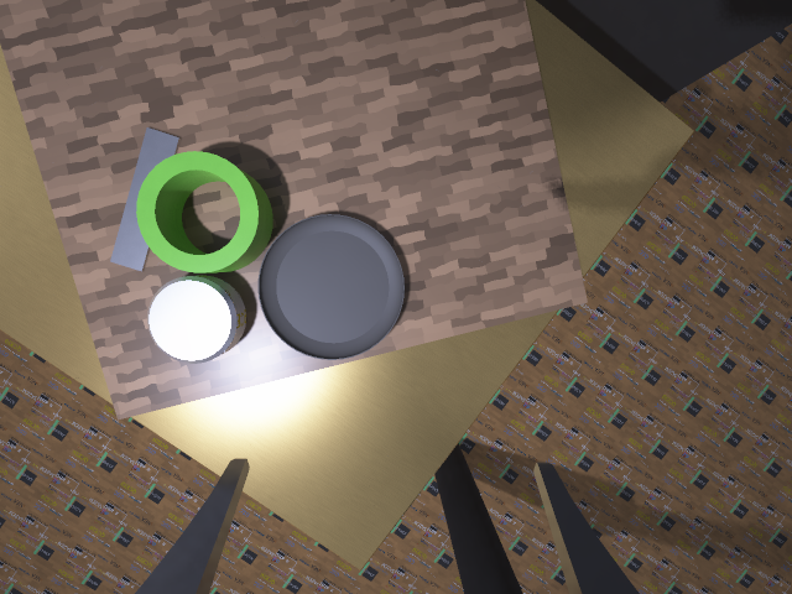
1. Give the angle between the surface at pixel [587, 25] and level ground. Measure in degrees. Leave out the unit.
90
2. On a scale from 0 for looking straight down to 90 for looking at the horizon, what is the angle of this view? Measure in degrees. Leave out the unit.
5
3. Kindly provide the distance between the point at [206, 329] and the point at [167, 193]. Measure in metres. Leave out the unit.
0.131
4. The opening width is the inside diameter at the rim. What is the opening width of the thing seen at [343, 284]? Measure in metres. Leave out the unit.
0.145
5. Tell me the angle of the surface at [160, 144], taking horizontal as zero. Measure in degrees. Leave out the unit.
0
